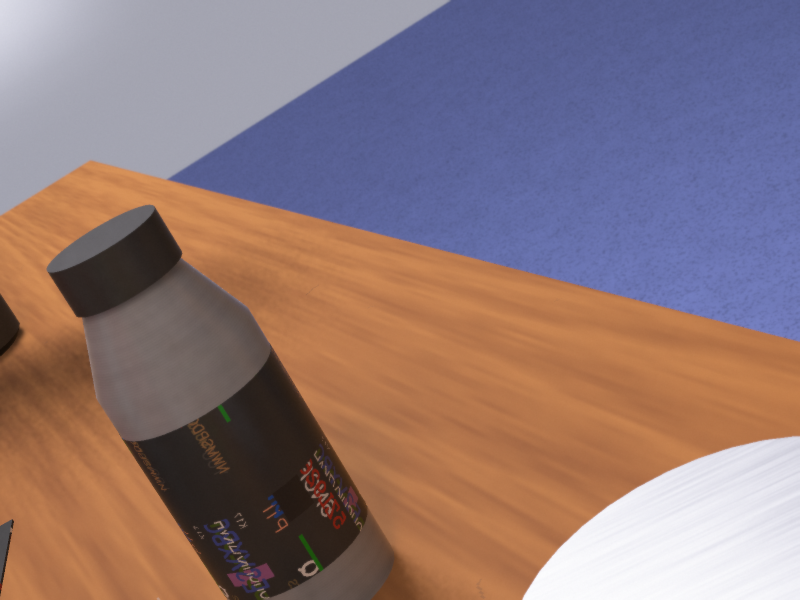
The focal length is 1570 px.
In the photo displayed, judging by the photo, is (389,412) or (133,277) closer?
(133,277)

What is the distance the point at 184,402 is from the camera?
370 millimetres

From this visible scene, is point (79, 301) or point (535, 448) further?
point (535, 448)

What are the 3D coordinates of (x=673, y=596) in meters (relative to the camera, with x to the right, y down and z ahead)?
(0.047, 0.051, 0.269)

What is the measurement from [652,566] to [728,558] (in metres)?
0.015

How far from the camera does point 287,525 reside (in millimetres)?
383

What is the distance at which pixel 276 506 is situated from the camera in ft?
1.252

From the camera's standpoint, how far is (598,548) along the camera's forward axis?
0.967ft

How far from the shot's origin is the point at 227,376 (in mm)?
373

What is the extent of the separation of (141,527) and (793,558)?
0.965ft

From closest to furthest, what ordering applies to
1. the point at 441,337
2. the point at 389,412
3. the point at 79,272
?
the point at 79,272, the point at 389,412, the point at 441,337

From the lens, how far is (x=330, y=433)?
504 mm

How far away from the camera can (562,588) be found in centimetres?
28.9

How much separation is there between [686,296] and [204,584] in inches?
74.25

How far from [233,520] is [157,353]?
0.151 ft

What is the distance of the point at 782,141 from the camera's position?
2.625m

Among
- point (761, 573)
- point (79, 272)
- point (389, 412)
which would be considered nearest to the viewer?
point (761, 573)

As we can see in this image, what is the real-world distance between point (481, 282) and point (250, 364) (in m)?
0.191

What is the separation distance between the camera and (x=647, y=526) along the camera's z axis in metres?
0.293

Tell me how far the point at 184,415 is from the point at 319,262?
1.013 ft

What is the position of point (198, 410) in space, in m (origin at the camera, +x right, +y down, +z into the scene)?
(-0.048, 0.026, 0.371)

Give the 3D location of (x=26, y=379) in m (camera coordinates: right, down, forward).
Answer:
(-0.178, 0.038, 0.746)

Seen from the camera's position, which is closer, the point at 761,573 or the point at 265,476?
the point at 761,573
